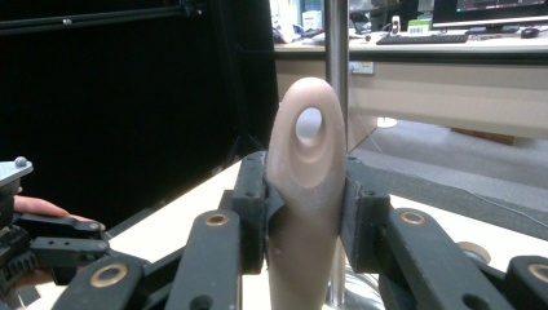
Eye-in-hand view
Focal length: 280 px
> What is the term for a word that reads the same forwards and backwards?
A palindrome
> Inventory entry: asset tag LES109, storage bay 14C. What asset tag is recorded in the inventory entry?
LES109
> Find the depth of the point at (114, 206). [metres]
1.1 m
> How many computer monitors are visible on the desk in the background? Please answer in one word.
One
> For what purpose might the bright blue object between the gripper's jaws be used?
The object between the gripper's jaws is beige, not bright blue.
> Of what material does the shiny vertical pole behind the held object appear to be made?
The pole appears to be made of metal.
